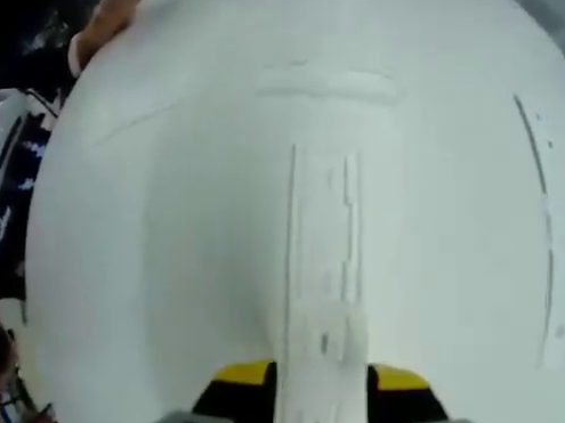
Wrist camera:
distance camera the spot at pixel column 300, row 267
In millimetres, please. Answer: 123 millimeters
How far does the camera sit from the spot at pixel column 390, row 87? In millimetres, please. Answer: 143 millimeters
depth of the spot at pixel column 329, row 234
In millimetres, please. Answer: 125 millimeters
